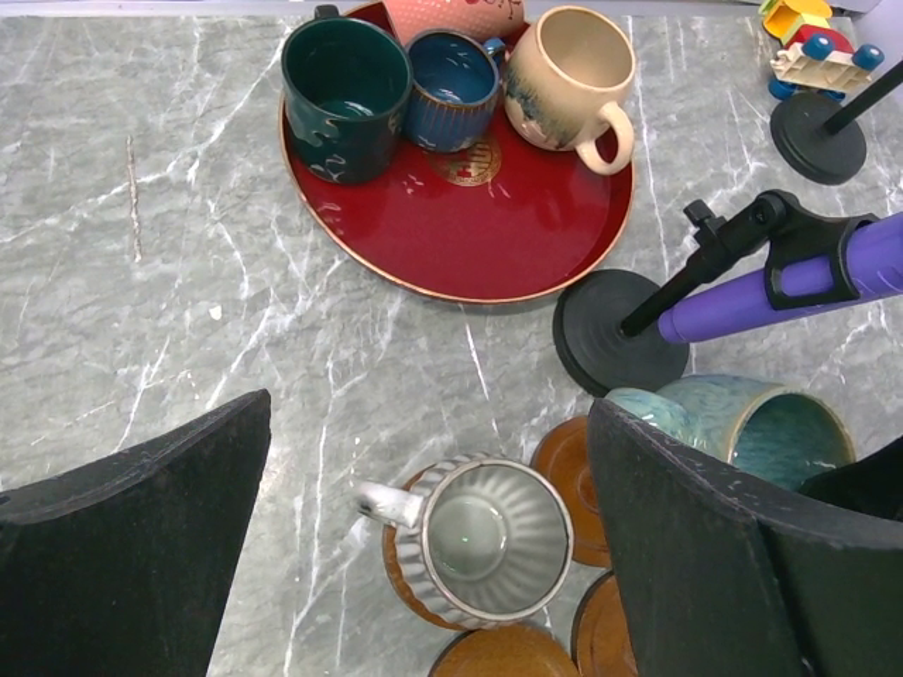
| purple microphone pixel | column 734, row 305 |
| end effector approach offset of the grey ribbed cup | 5 centimeters |
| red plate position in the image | column 466, row 226 |
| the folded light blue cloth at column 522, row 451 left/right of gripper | not found |
